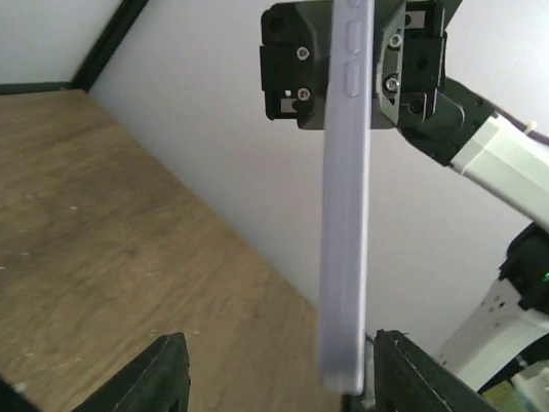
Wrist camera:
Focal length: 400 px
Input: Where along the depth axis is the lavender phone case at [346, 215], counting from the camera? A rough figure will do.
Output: 11cm, roughly.
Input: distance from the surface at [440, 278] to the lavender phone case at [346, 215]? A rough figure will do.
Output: ~78cm
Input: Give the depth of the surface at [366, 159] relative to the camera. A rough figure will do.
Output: Approximately 11cm.
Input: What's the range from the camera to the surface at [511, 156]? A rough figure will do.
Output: Depth: 33cm.
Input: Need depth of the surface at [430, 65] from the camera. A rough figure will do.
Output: It's about 22cm away.
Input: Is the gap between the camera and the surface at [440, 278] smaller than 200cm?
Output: yep
